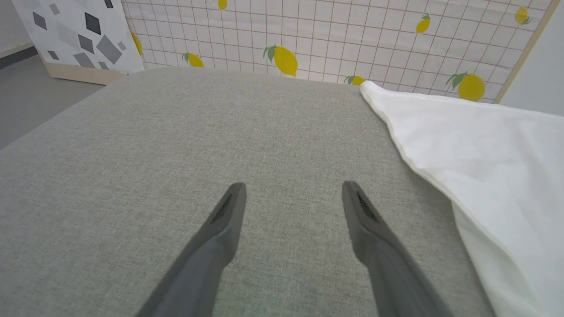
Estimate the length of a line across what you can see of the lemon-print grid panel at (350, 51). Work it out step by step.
Actual span ≈ 125.5 cm
Edges: (142, 51), (528, 51)
Apparent span = 528 - 142 = 386 px
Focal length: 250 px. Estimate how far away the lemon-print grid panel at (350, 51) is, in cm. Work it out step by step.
Depth = focal length * actual span / apparent span = 250 * 125.5 / 386 = 81.3 cm
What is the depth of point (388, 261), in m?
0.074
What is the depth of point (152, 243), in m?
0.152
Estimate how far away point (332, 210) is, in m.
0.173
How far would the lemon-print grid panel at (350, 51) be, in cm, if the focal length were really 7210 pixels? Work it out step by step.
Depth = focal length * actual span / apparent span = 7210 * 125.5 / 386 = 2344.2 cm
